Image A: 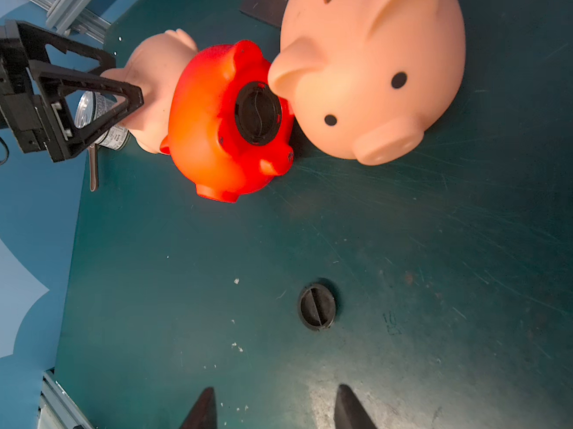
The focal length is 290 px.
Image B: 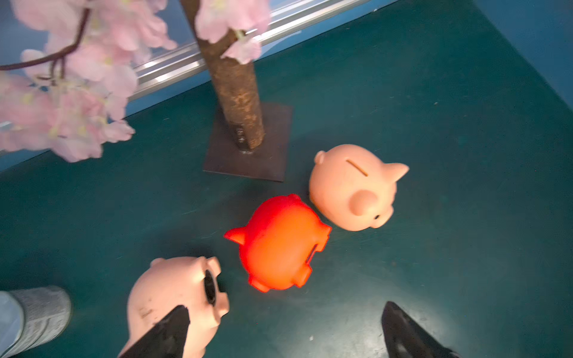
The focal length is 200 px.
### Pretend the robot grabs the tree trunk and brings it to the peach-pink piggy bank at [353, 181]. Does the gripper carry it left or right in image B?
right

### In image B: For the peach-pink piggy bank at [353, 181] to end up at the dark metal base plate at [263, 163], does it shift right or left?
left

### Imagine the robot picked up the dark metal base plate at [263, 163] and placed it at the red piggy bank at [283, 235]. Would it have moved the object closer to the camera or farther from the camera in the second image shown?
closer

